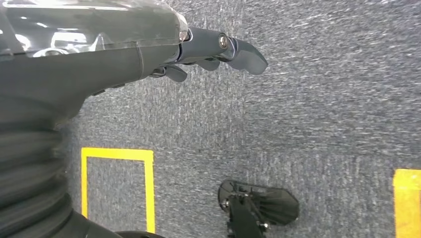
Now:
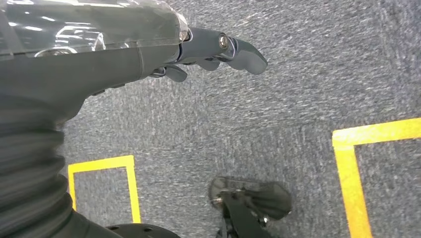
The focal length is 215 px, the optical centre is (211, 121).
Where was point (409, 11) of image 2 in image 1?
out of view
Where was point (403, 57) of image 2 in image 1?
out of view
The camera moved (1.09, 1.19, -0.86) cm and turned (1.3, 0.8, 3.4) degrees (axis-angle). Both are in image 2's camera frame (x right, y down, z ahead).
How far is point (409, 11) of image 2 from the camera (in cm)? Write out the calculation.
Match in image 1: out of view, so can't triangulate
Estimated depth ≈ 33.1 cm
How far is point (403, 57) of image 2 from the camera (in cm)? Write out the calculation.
Match in image 1: out of view, so can't triangulate
Estimated depth ≈ 34.2 cm
